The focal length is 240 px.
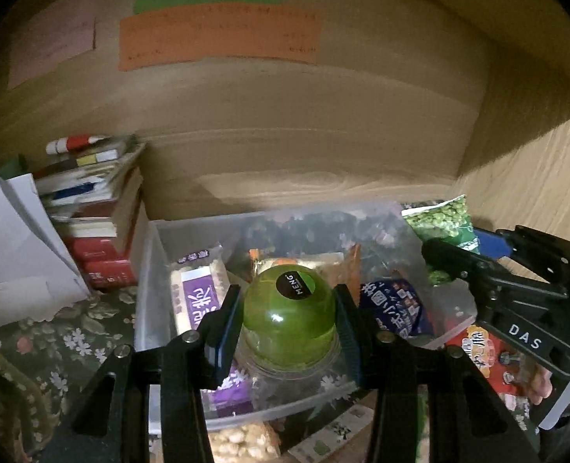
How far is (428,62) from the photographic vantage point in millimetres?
215

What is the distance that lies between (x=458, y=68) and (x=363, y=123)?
0.191 m

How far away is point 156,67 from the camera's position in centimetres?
16.9

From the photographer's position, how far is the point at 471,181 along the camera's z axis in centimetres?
33.0

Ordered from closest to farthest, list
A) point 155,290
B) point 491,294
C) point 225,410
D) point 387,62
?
point 491,294 → point 225,410 → point 155,290 → point 387,62

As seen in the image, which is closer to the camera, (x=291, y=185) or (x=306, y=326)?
(x=306, y=326)

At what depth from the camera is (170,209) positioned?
0.281 metres

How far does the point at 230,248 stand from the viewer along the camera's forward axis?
0.222 m

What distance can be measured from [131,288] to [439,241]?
10.18 inches

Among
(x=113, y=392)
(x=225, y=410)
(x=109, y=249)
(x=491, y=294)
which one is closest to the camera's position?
(x=113, y=392)

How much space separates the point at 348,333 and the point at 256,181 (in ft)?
0.776

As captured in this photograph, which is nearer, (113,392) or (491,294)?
(113,392)

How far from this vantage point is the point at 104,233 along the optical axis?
165 mm

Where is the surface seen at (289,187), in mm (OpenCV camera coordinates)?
(6, -57, 308)

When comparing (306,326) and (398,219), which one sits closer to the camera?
(306,326)

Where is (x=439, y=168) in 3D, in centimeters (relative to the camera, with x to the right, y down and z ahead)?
(26.9, -11.0, 34.6)

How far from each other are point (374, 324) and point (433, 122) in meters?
0.336

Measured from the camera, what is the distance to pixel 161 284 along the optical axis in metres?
0.159

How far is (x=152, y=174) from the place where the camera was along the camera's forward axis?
9.62 inches

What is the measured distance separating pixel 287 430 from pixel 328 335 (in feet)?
0.340

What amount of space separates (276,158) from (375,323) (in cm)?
23.2

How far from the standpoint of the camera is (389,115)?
10.45 inches

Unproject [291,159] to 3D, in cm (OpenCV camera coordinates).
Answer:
(0.8, -8.7, 28.1)
